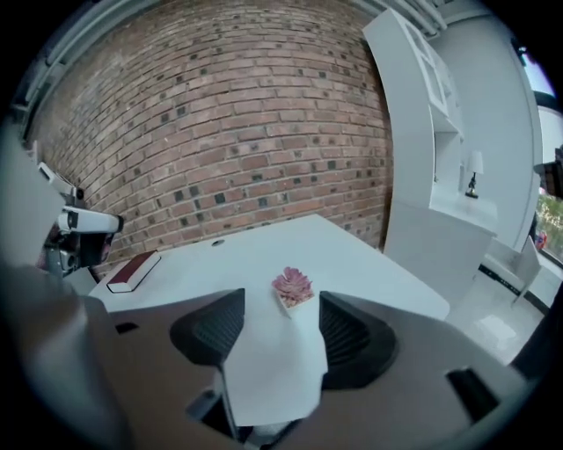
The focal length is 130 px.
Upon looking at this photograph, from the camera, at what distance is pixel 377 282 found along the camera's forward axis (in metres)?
0.24

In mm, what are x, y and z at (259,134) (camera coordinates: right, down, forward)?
(-98, -379, 479)

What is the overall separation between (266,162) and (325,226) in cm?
36.3

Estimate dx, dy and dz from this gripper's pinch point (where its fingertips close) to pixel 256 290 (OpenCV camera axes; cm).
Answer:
(-5.6, 9.7, 18.0)

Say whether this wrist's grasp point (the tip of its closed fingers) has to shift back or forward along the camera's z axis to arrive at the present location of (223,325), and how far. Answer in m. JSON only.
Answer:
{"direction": "back", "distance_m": 0.042}

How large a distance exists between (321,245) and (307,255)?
0.205ft

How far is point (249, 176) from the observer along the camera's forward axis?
1.749 ft

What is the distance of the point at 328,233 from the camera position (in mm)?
468

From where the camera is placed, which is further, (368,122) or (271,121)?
(368,122)

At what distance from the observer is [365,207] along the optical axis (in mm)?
742

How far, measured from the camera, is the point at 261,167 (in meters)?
0.53

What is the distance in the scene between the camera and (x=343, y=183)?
25.49 inches

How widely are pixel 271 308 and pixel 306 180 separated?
1.759ft

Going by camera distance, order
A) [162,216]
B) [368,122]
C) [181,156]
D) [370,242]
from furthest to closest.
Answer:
[370,242]
[368,122]
[162,216]
[181,156]

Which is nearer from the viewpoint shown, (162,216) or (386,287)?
(386,287)

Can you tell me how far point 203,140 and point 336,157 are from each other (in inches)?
23.75

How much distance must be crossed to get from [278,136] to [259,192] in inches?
9.98

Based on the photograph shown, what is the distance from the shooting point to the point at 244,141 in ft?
1.56

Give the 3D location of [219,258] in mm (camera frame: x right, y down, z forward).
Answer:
(-220, 113, 424)

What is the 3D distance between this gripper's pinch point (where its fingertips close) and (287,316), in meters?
0.16

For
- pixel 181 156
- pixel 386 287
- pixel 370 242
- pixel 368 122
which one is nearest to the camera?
pixel 386 287

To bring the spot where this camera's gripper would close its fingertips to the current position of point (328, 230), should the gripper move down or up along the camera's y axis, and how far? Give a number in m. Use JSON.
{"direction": "up", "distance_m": 0.035}

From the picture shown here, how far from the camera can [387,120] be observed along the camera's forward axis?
0.56 m

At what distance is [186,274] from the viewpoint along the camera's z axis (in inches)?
14.21

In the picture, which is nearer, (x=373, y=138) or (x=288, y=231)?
(x=288, y=231)

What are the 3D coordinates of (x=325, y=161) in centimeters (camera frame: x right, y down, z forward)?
(19.7, -30.9, 58.3)

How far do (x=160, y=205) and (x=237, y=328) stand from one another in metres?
0.68
